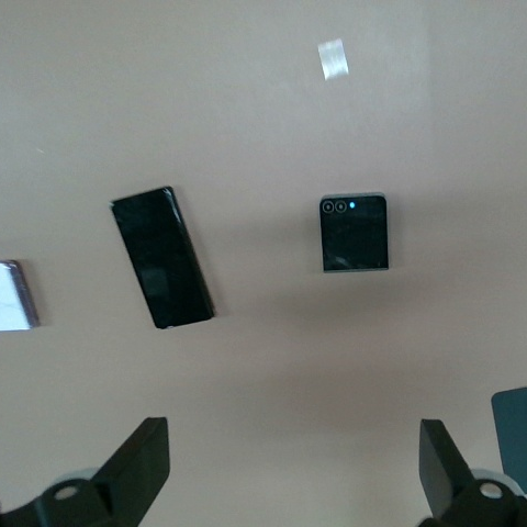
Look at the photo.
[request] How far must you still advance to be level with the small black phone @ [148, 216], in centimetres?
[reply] about 31.2 centimetres
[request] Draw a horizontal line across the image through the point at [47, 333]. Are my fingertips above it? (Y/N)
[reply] N
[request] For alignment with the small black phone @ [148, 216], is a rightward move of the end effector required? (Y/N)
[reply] N
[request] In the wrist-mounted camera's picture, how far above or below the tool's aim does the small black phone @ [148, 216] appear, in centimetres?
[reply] 9.2 centimetres up
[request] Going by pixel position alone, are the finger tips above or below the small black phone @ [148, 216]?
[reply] below
